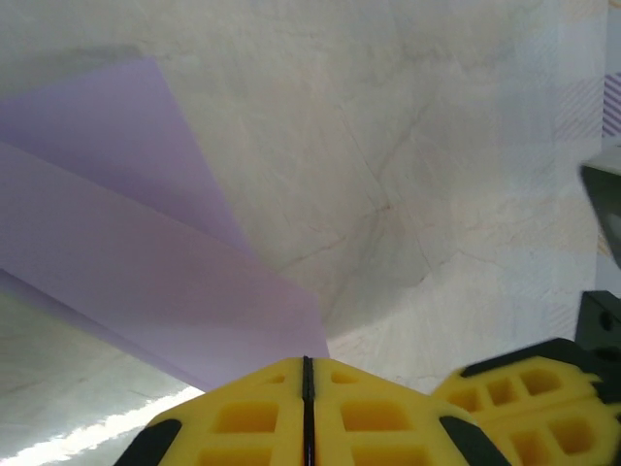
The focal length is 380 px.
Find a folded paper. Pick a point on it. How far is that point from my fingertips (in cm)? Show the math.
Where the fingertips would meet: at (308, 378), depth ≈ 9.3 cm
Folded paper: at (127, 243), depth ≈ 11.3 cm
Forward = object depth - fingertip depth = 11.3 - 9.3 = 2.0 cm
Right of the fingertips ≈ -5.3 cm
Down from the fingertips ≈ -3.3 cm
Straight-line distance = sqrt(forward^2 + right^2 + down^2) = sqrt(2.0^2 + (-5.3)^2 + (-3.3)^2) = 6.6 cm
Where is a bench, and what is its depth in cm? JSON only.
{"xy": [438, 146], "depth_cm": 22.8}
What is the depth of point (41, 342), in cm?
10.0
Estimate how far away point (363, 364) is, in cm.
19.1
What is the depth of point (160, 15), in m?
0.115
